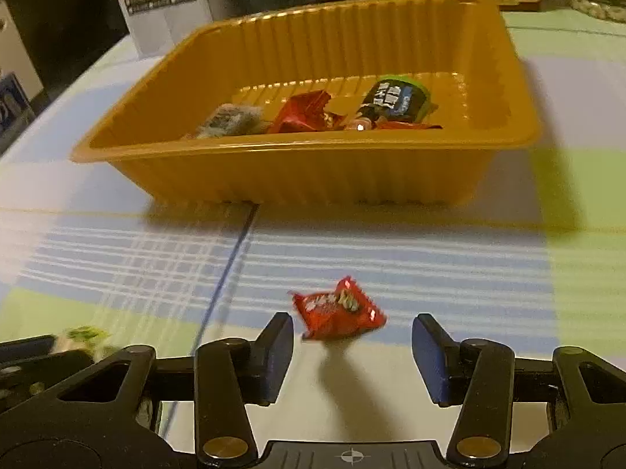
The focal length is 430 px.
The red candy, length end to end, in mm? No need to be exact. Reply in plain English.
The overall length of the red candy works out to 34 mm.
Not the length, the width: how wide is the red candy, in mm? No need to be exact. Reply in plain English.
The estimated width of the red candy is 23 mm.
